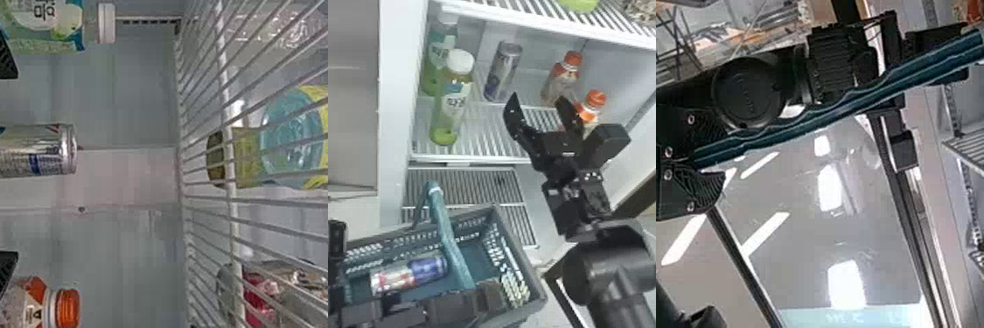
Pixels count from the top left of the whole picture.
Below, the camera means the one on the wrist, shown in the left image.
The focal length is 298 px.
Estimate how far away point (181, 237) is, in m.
0.443
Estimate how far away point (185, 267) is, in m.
0.428
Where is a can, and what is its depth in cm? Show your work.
Pixel: (4, 152)
Edges: (2, 126), (3, 178)
Size in the image = √((3 − 2)² + (178 − 126)²) = 52 px
Real size ≈ 5.0 cm
Distance from the camera = focal length × real size / size in the image = 298 × 5.0 / 52 = 28.7 cm
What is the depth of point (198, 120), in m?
0.404
